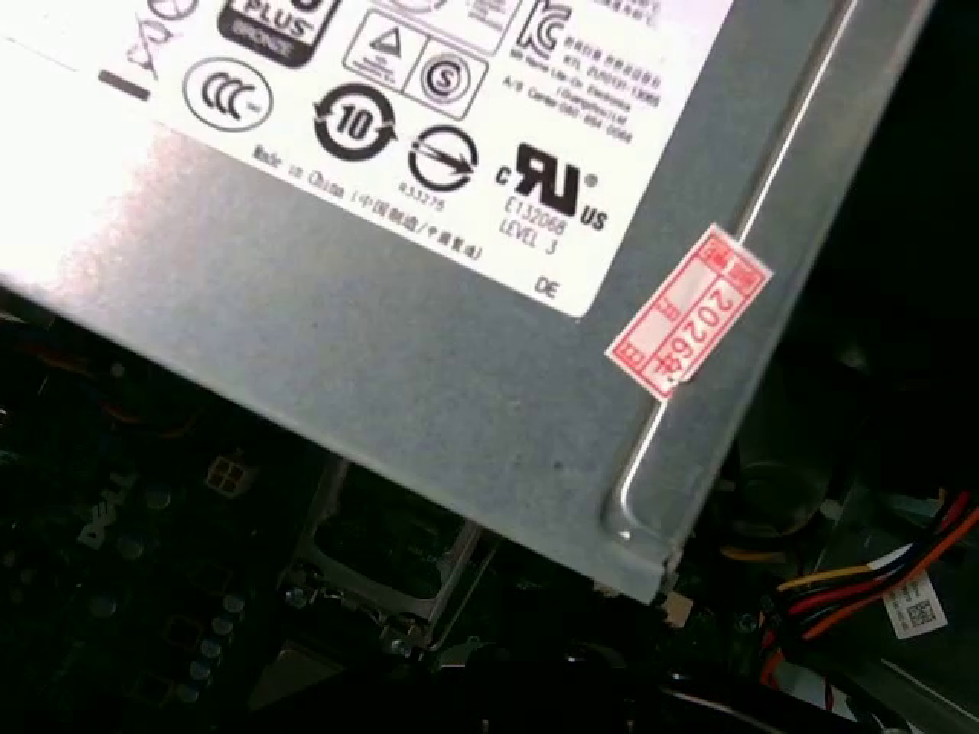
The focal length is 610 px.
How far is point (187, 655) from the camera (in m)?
0.182
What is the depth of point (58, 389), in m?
0.173
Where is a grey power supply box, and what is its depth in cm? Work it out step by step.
Pixel: (459, 352)
Edges: (32, 301), (796, 301)
Span in the image = 796 - 32 = 764 px
Physical span ≈ 6.6 cm
Distance = focal length * physical span / span in the image = 610 * 6.6 / 764 = 5.3 cm
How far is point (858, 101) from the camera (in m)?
0.054
